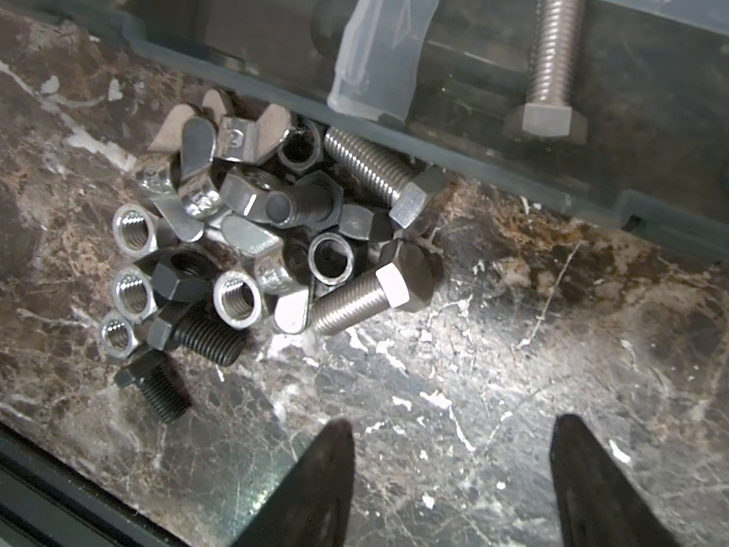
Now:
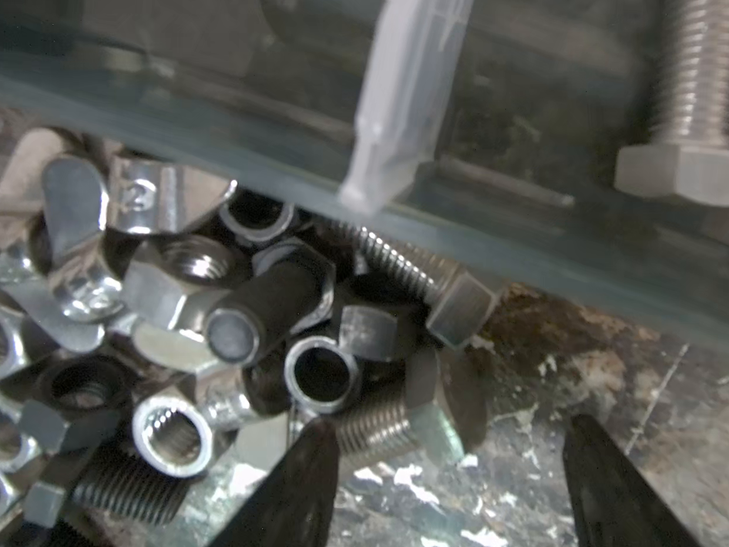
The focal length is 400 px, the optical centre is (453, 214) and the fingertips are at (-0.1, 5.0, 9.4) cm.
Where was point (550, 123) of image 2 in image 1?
[478, 102]
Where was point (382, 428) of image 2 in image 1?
[365, 294]
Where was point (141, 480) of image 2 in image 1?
[215, 332]
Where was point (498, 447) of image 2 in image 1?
[446, 327]
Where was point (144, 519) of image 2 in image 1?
[213, 358]
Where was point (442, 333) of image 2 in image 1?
[397, 217]
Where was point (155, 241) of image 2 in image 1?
[240, 167]
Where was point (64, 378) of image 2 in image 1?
[176, 260]
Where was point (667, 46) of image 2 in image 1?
[535, 50]
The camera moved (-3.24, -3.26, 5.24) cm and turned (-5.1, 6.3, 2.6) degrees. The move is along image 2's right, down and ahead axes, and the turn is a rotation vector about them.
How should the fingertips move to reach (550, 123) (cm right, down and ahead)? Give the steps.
In image 1: (478, 102)
Lens distortion: small
With the camera's turn undone = (478, 102) rotated by (5.1, -6.3, -2.6) degrees = (428, 62)
Shift in x = 428 − 550 = -122 px
Pixels from centre = 428 − 453 = -25 px
Depth = (focal length × move right − pixels from centre × move ahead) ÷ shift = (400 × (-3.24) − (-25) × 5.24) ÷ (-122) = (-1296 − (-131)) ÷ (-122) = -1165 ÷ (-122) = 9.5 cm
Right of the camera = (x − centre x) × depth ÷ focal length = (550 − 453) × 9.5 ÷ 400 = 2.3 cm
Down from the camera = (y − centre y) × depth ÷ focal length = (123 − 214) × 9.5 ÷ 400 = -2.2 cm
From the fingertips = (right, down, depth) − fingertips = (2.3, -2.2, 9.5) − (-0.1, 5.0, 9.4) = (2.4, -7.2, 0.1) cm
Between the fingers? no
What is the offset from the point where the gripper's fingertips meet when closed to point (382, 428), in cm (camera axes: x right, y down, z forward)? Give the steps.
In image 1: (365, 294)
Lens distortion: small
With the camera's turn undone = (365, 294) rotated by (5.1, -6.3, -2.6) degrees = (322, 264)
Shift in y = 264 − 428 = -164 px
Pixels from centre = 264 − 214 = 50 px
Depth = (focal length × move down − pixels from centre × move ahead) ÷ shift = (400 × (-3.26) − 50 × 5.24) ÷ (-164) = (-1304 − 262) ÷ (-164) = -1566 ÷ (-164) = 9.5 cm
Right of the camera ≈ -1.7 cm
Down from the camera ≈ 4.8 cm
From the fingertips = (right, down, depth) − fingertips = (-1.7, 4.8, 9.5) − (-0.1, 5.0, 9.4) = (-1.6, -0.2, 0.1) cm
Between the fingers? yes
